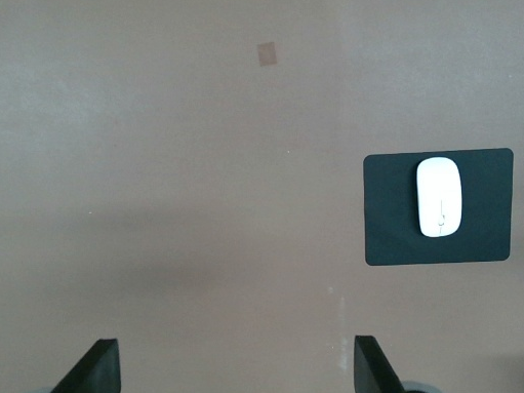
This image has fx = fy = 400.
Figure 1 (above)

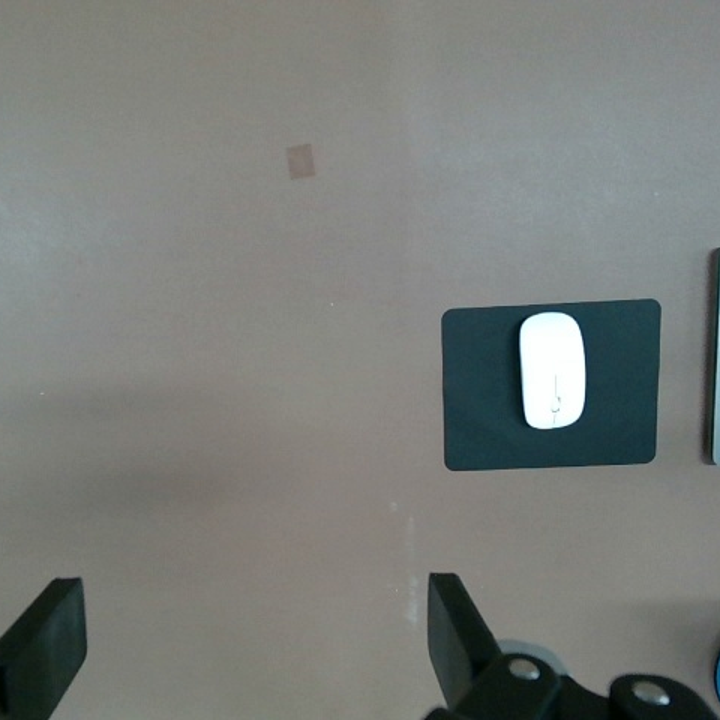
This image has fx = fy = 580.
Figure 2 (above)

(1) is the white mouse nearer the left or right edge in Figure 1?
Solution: right
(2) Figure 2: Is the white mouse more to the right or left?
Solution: right
